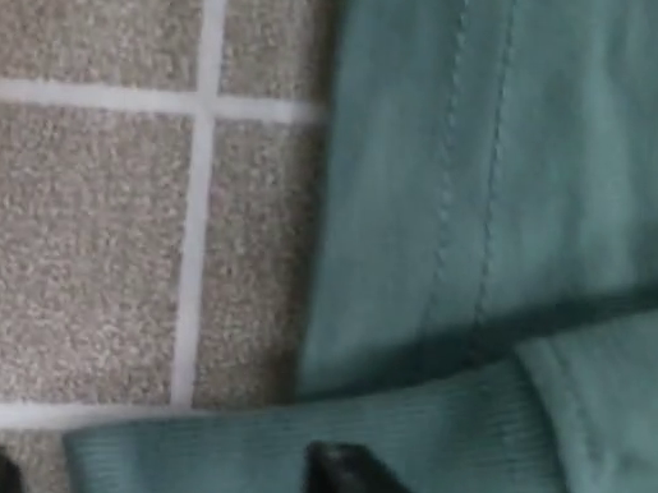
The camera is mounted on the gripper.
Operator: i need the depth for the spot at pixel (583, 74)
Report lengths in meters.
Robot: 0.147 meters
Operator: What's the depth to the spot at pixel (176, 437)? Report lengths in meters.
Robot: 0.138 meters
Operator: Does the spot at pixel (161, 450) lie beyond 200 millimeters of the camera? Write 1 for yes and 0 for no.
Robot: 0
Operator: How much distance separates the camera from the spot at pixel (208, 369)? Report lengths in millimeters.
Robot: 140 millimeters
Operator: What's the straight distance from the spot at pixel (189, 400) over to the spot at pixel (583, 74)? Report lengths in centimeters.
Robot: 6.2 centimeters
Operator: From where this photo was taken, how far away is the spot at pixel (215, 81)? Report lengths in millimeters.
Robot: 137 millimeters
